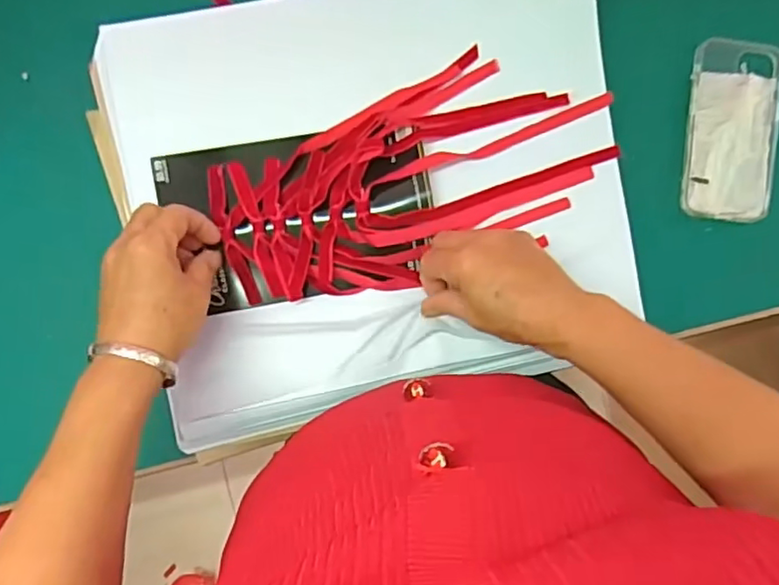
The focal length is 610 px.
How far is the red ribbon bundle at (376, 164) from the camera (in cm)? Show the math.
Endpoints: (218, 271), (609, 93)
Physical span ≈ 32.7 cm
Apparent span = √((609 − 218)² + (271 − 93)²) = 430 px
Depth = focal length × physical span ÷ apparent span = 610 × 32.7 ÷ 430 = 46.4 cm
